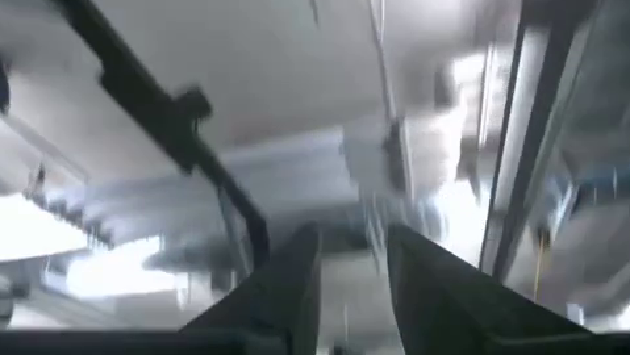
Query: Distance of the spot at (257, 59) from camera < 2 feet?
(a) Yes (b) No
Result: b
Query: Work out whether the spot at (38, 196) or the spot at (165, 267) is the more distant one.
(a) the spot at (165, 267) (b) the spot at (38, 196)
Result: a
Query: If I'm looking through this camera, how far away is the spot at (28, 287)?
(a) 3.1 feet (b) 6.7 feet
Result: b
